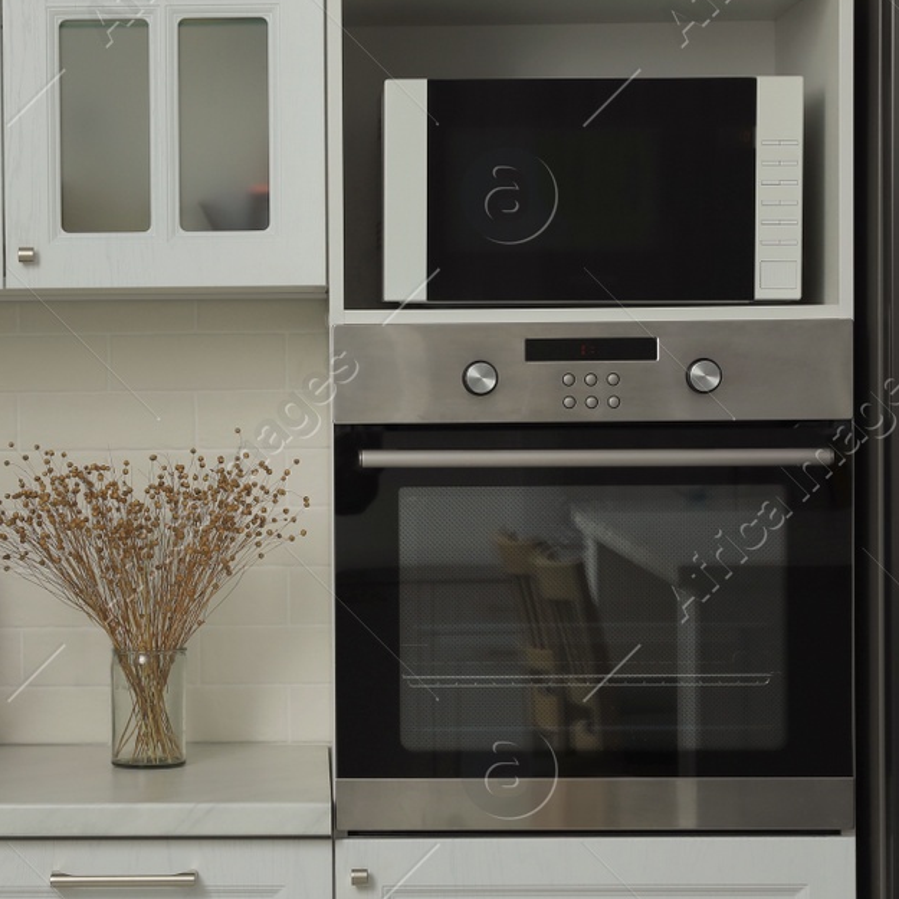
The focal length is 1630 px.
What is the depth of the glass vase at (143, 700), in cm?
218.6
